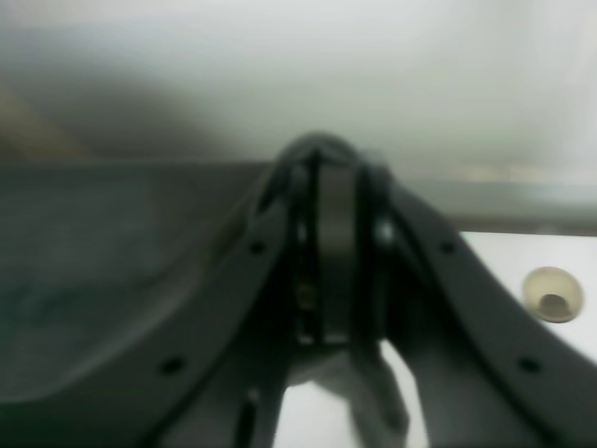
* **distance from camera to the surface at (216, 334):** 3 inches.
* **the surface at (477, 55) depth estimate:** 17 inches.
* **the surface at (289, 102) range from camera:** 22 inches.
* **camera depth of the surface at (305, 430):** 19 inches.
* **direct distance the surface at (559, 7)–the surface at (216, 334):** 18 inches.
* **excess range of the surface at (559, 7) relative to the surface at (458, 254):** 12 inches.
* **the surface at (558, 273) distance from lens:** 19 inches.
